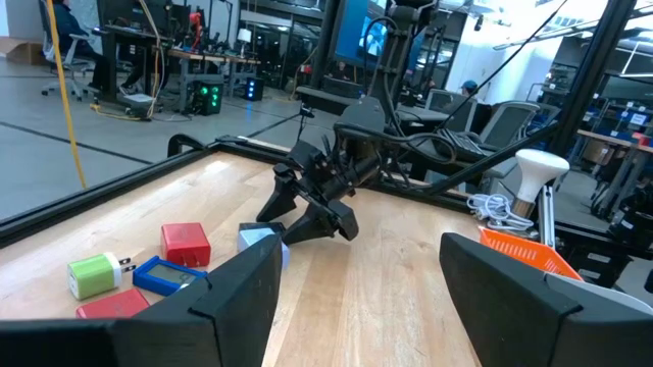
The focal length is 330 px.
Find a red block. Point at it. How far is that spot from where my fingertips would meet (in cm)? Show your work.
Where the fingertips would meet: at (359, 245), depth ≈ 11.0 cm
Red block: at (185, 243), depth ≈ 36.6 cm
Ahead = object depth - fingertip depth = 36.6 - 11.0 = 25.6 cm
Right of the fingertips ≈ -17.0 cm
Down from the fingertips ≈ 4.3 cm
Distance = √(ahead² + right² + down²) = √(25.6² + (-17.0)² + 4.3²) = 31.0 cm
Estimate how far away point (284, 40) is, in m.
4.744
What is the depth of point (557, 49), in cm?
383.3
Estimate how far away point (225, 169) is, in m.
0.676
